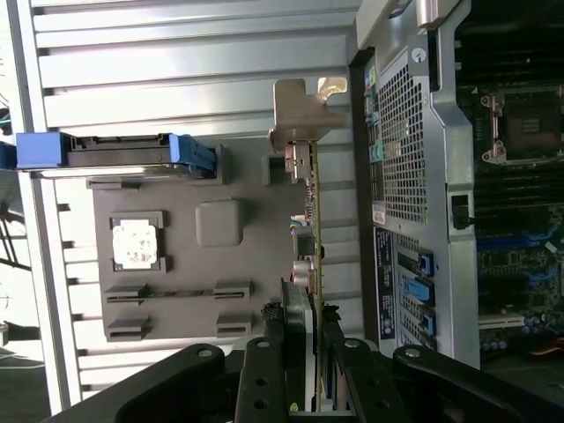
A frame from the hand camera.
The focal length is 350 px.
Input: The point at (553, 116) is how far from the camera? Use centimeters. Just the number.
Output: 34.5
Input: Camera-wise, the point at (370, 381) or the grey tray at (194, 291), which is closer?
Output: point at (370, 381)
Input: From this vantage point, how far off is the point at (445, 308)? Use centimeters. Just the number.
Output: 21.3
